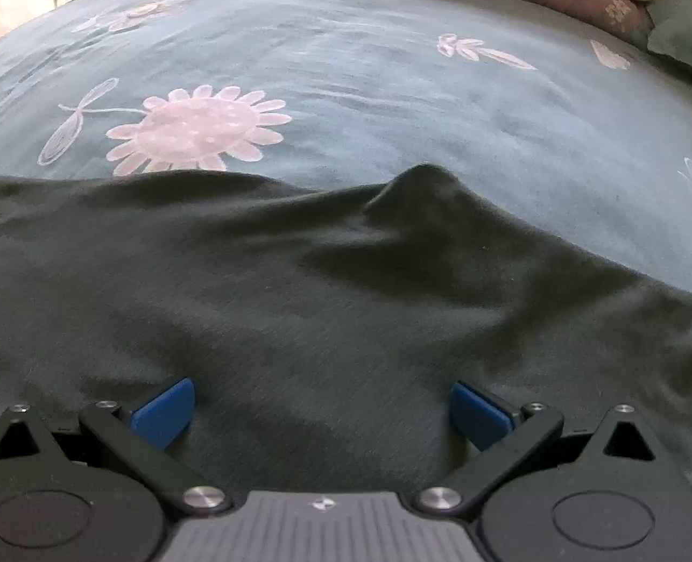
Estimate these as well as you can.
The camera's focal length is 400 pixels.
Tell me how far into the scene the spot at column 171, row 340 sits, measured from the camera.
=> 6.1 inches
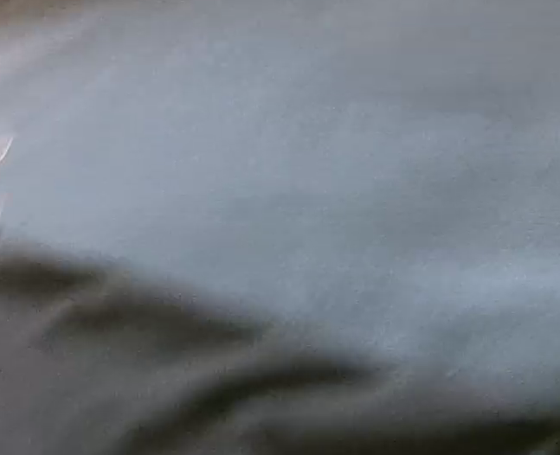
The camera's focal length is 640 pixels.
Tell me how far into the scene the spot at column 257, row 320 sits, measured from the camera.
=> 8.2 inches
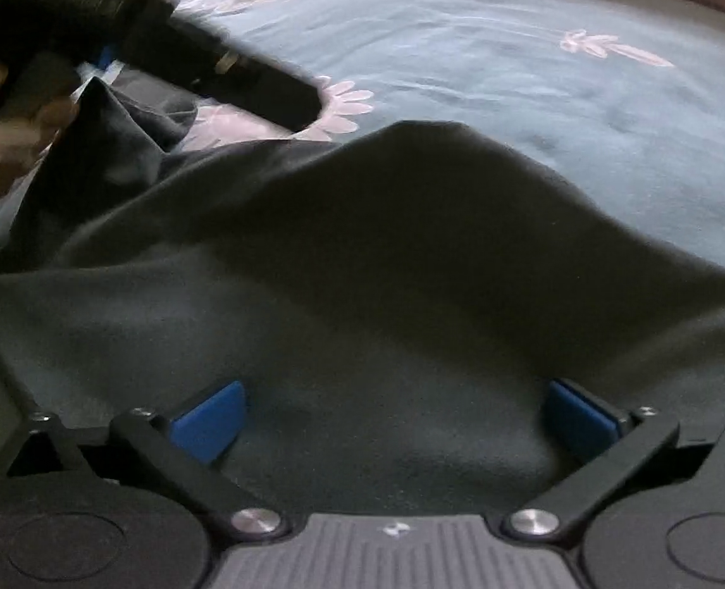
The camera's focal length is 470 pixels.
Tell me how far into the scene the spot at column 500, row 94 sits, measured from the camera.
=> 11.5 inches
